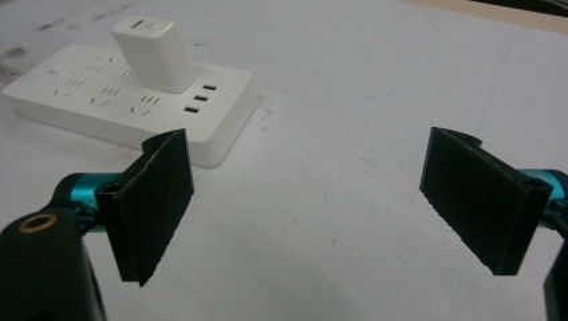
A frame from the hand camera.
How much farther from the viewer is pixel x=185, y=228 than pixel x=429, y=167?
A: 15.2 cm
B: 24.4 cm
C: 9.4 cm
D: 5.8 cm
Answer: C
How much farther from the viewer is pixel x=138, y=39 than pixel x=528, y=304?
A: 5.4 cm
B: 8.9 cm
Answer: A
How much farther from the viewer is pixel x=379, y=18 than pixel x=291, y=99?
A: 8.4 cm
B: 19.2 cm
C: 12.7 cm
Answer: A
